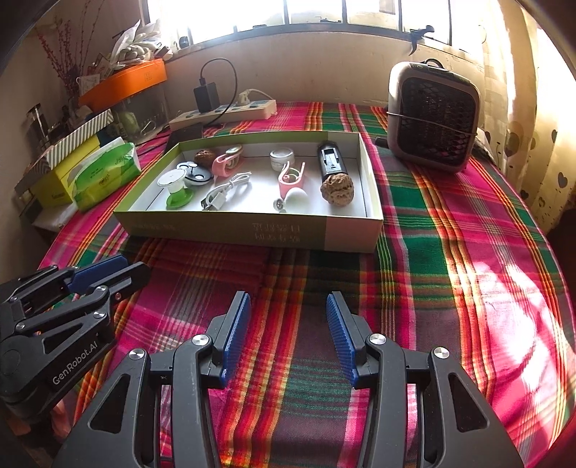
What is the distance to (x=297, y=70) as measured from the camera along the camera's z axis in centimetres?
43.0

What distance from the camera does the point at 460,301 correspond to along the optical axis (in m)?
0.12

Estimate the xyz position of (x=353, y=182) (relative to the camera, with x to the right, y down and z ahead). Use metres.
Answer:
(0.068, -0.060, 0.213)

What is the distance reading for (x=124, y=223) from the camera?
0.588 ft

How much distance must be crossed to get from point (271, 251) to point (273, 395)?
102 mm

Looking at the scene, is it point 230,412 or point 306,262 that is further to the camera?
point 306,262

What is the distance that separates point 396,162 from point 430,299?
184mm

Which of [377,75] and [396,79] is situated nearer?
[396,79]

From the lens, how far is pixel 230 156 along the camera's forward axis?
0.23 meters

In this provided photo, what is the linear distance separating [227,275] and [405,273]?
12.9cm

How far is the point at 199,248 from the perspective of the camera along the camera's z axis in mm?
175

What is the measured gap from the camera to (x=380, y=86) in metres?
0.41

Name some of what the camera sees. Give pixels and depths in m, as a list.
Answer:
- white jar (282,158): 0.227 m
- shallow green-rimmed box (252,230): 0.158 m
- plaid tablecloth (450,252): 0.149 m
- small heater (432,115): 0.180 m

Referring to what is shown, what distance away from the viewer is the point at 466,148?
18.2 centimetres

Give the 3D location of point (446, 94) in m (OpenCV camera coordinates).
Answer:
(0.176, -0.161, 0.153)

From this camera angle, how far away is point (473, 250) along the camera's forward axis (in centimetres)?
14.6

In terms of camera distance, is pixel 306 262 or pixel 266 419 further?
pixel 306 262

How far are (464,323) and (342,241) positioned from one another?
0.11 m
